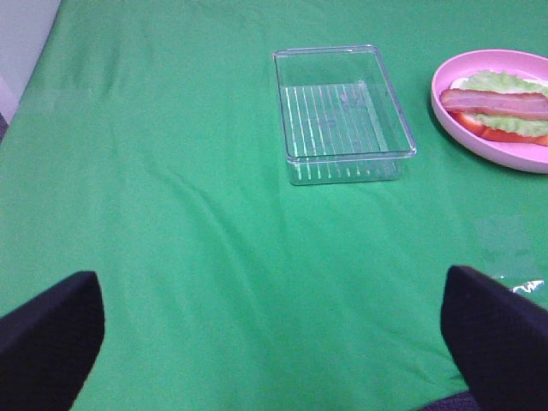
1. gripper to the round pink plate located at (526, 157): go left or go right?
Right.
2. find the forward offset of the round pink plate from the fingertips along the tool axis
About 0.321 m, forward only.
